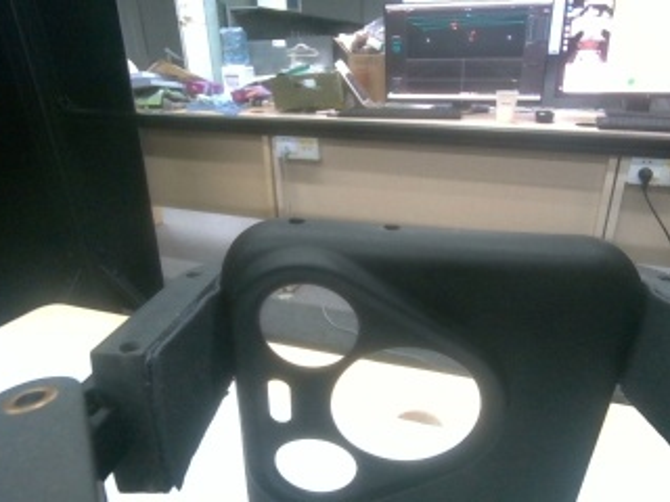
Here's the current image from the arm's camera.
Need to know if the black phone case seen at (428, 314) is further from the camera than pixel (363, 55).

No.

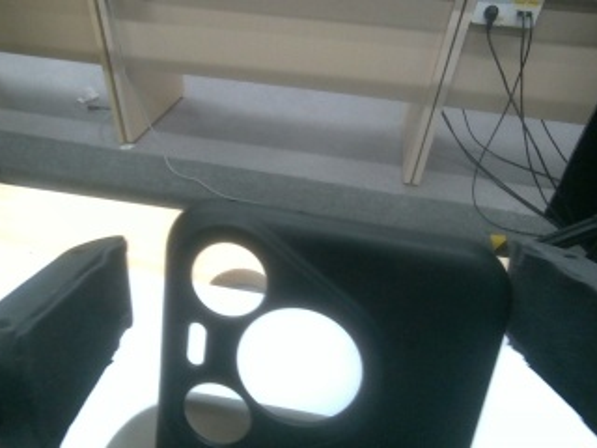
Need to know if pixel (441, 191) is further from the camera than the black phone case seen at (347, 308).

Yes.

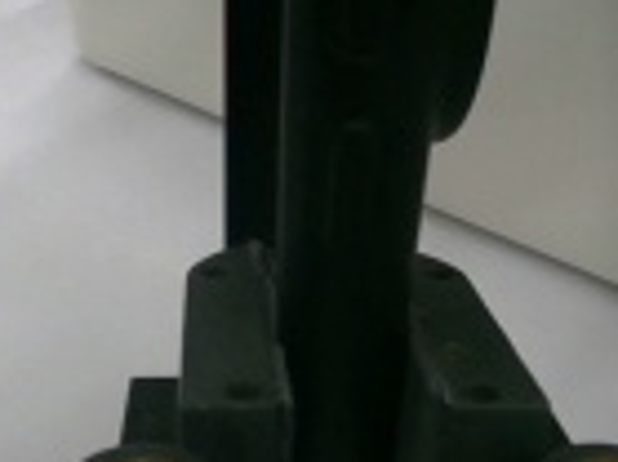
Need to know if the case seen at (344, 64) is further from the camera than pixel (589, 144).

No.

